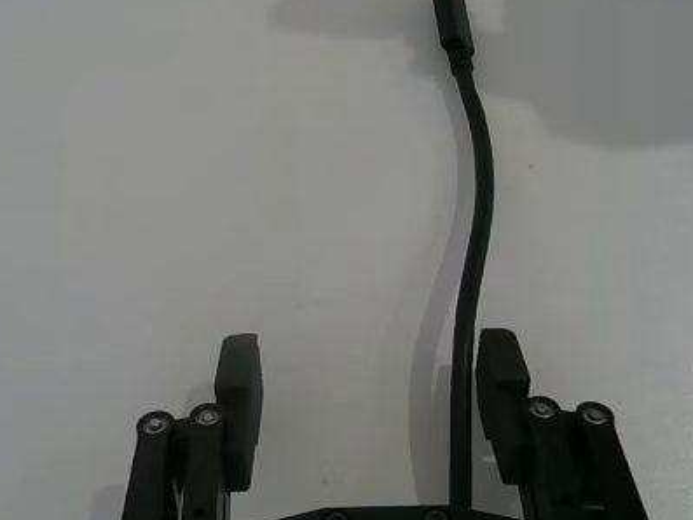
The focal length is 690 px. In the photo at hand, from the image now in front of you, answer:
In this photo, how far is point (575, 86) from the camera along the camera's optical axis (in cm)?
22.4

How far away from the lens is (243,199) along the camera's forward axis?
8.63 inches

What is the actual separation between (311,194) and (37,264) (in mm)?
89

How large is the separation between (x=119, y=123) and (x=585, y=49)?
156 millimetres

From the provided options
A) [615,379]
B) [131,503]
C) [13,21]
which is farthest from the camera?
[13,21]

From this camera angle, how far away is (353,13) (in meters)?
0.244

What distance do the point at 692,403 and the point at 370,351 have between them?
0.288ft

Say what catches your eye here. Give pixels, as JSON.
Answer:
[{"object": "data cable", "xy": [484, 210]}]

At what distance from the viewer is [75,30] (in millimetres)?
253

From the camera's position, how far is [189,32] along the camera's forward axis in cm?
24.8

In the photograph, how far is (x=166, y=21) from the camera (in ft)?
0.825

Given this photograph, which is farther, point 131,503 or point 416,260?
point 416,260

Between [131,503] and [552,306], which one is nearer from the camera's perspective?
[131,503]

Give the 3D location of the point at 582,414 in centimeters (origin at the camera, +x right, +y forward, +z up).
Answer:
(5.2, 14.8, -3.4)

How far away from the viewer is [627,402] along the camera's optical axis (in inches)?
7.13

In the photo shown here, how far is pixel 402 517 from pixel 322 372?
3.28 inches

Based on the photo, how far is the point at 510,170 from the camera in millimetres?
214

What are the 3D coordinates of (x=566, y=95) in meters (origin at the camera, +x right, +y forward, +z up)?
(0.070, 0.223, 0.052)
